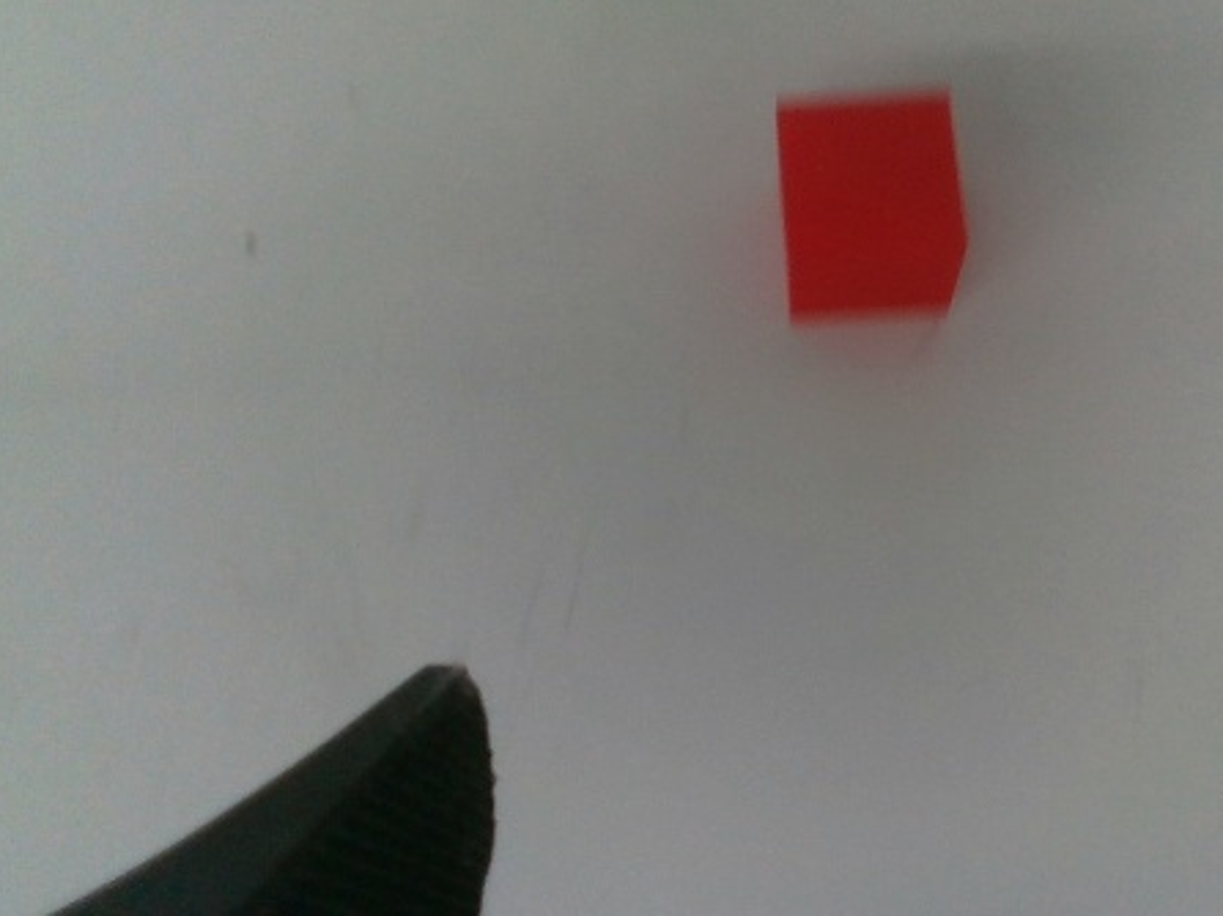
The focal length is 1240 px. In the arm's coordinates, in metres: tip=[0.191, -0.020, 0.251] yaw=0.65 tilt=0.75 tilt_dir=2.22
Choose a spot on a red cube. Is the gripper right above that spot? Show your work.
Red cube: pixel (870, 204)
Where the gripper would land: (823, 886)
Offset right in the image ≈ 0.013 m
Offset up in the image ≈ 0.171 m
Image right, in the arm's axes = (cos(yaw), sin(yaw)) = (cos(0.65), sin(0.65)) = (0.796, 0.605)
Image up, in the arm's axes = (-sin(yaw), cos(yaw)) = (-0.605, 0.796)
Move = offset right * image right + offset up * image up = 0.013 * (0.796, 0.605) + 0.171 * (-0.605, 0.796) = (-0.093, 0.144) m
Goal = tip + move = (0.191, -0.020) + (-0.093, 0.144) = (0.098, 0.124) m
Distance to move = sqrt((-0.093)^2 + 0.144^2) = 0.171 m
Lined up (within 0.02 m)? 0.171 >= 0.02, so no
